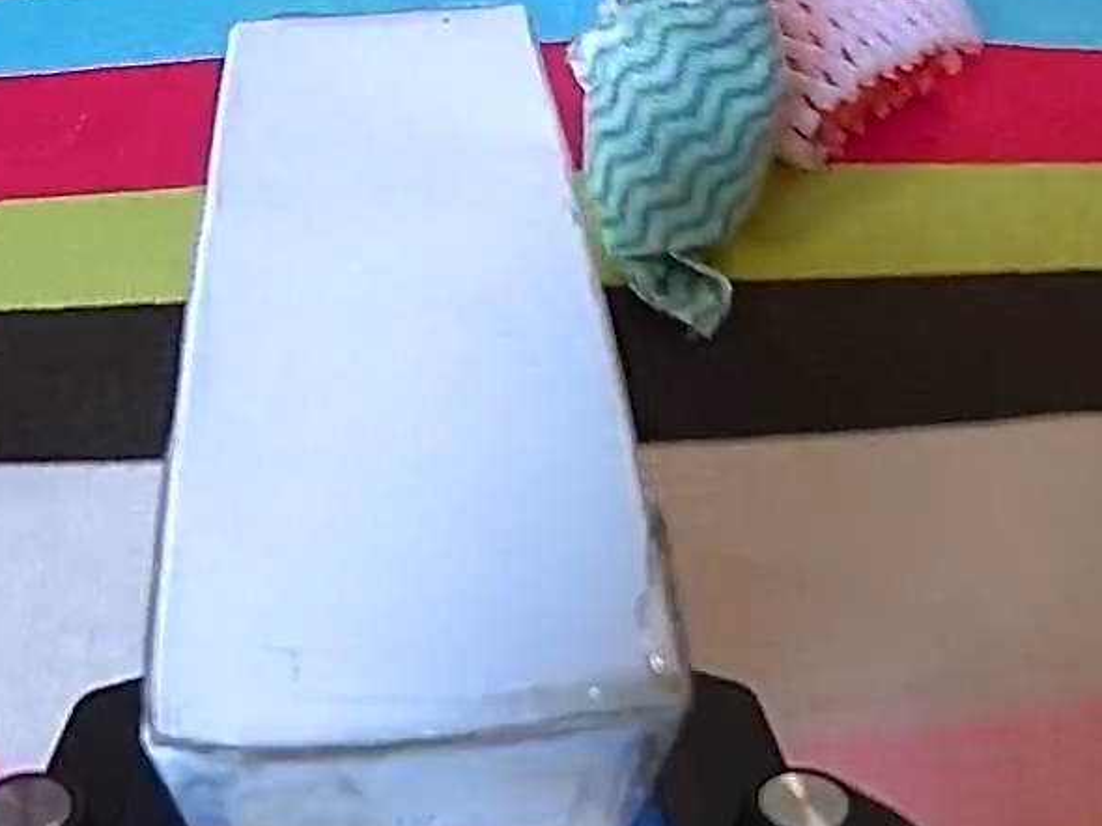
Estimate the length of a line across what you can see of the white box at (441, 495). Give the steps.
Physical size ≈ 3.6 cm
Edge pixels: (159, 511), (642, 485)
Size in the image = sqrt((642 - 159)^2 + (511 - 485)^2) = 484 px
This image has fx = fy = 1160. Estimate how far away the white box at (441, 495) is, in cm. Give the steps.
Depth = focal length * physical size / size in the image = 1160 * 3.6 / 484 = 8.6 cm
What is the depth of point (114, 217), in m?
0.26
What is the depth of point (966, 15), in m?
0.27
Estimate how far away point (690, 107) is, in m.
0.22
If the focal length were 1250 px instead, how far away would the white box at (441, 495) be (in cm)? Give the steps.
Depth = focal length * physical size / size in the image = 1250 * 3.6 / 484 = 9.3 cm
